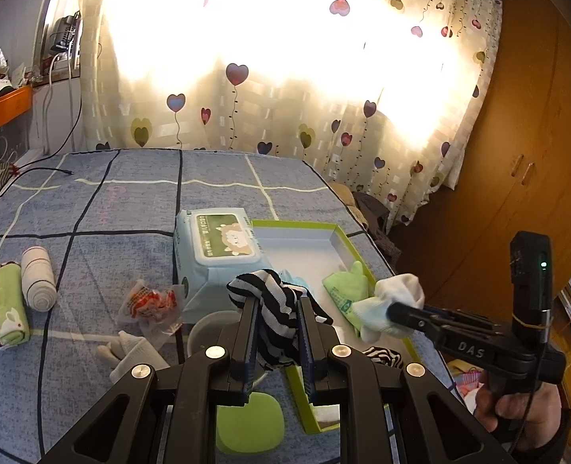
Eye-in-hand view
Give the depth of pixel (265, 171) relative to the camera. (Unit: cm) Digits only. 56.3
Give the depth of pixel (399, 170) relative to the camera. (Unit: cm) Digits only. 88.4
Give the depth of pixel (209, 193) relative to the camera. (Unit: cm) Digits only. 42.3
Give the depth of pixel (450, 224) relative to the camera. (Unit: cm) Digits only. 85.8
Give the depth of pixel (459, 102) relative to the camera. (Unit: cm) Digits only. 64.9
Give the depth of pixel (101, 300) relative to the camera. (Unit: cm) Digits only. 21.1
